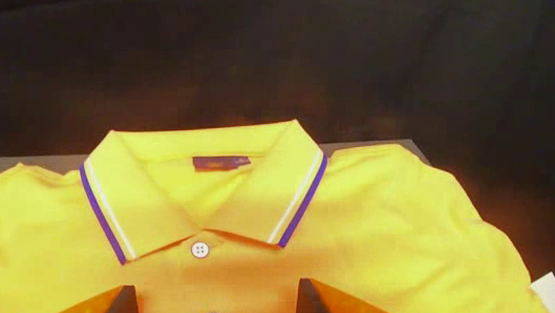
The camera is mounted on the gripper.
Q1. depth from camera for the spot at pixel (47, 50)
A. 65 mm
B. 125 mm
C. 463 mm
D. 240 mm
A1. C

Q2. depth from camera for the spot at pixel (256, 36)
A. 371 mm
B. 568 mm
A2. B

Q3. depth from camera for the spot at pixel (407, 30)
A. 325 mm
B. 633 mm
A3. B

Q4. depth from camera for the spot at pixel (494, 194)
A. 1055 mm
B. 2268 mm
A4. A

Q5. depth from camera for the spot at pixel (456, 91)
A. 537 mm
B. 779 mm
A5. B

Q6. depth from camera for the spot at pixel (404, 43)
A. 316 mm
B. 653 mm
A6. B

